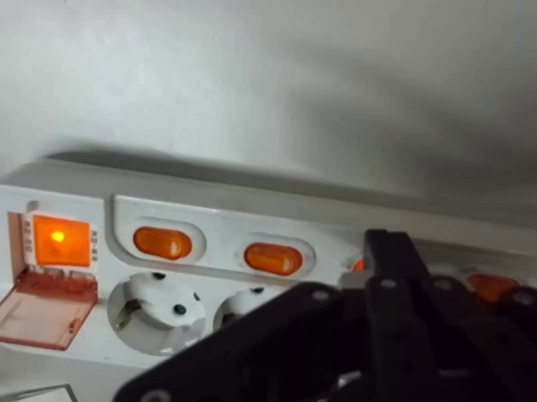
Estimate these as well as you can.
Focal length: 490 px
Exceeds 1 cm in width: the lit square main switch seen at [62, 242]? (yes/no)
Yes
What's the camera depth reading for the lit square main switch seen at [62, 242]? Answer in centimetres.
18.7 cm.
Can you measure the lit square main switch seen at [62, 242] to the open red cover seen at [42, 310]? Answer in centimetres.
They're about 2.6 cm apart.
